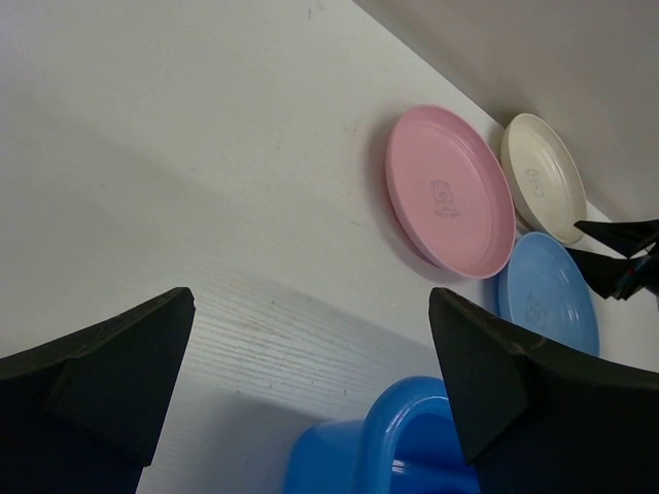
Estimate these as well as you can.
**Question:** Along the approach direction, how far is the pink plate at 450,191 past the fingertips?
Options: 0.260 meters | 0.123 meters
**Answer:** 0.260 meters

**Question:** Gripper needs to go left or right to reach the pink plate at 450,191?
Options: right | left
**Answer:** right

